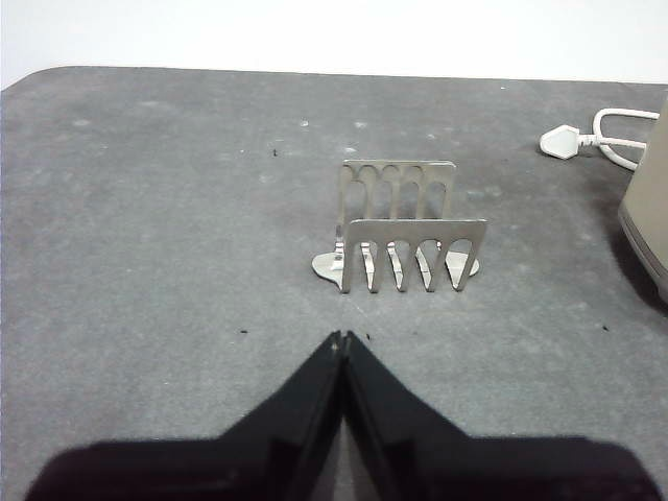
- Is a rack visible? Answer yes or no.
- Yes
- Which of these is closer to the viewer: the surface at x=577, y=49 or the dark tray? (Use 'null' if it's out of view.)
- null
